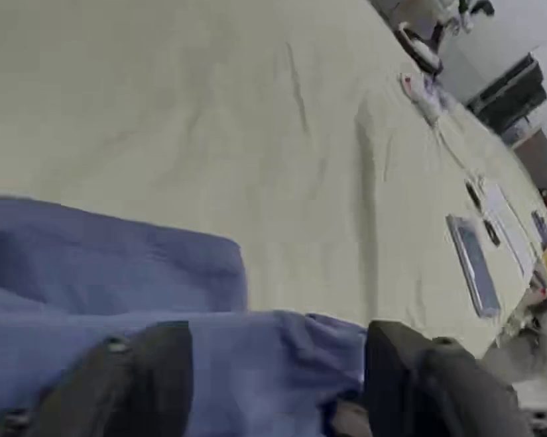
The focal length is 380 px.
Estimate the distance from the camera to pixel (355, 129).
0.455 m

How far does the camera sit from pixel (436, 126)?
0.722 m

Need depth of pixel (144, 6) from the camera.
0.294 m

Camera-wise, pixel (488, 312) or pixel (344, 214), which is closer?
Pixel (344, 214)

From the camera's point of view, which is nearer: pixel (47, 41) or pixel (315, 189)?
Pixel (47, 41)

what's the real distance pixel (344, 214) to pixel (144, 6)
0.270 m

how far between pixel (488, 312) and pixel (355, 129)
0.308 m

